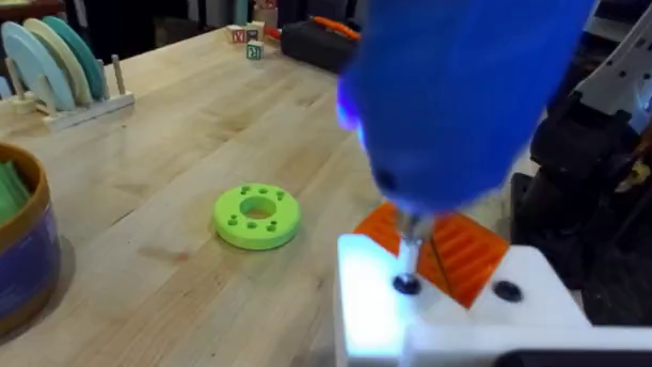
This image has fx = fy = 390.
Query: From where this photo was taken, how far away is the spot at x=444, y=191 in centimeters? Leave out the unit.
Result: 9.3
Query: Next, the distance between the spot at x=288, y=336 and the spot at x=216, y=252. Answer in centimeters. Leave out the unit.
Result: 11.3
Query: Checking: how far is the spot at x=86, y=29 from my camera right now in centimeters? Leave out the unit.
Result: 237.9
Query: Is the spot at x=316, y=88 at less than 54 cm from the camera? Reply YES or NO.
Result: NO.
